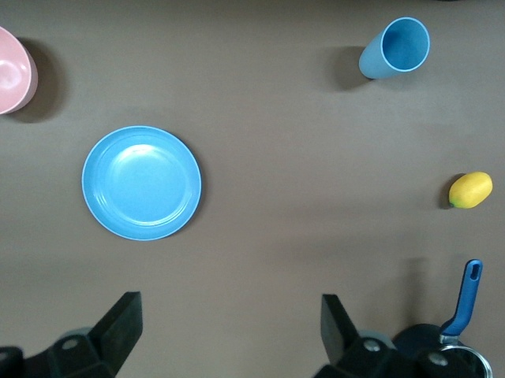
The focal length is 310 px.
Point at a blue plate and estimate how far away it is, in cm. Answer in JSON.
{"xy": [142, 183], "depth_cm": 53.5}
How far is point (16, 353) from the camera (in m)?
0.102
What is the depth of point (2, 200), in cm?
52.0
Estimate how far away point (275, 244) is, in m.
0.578
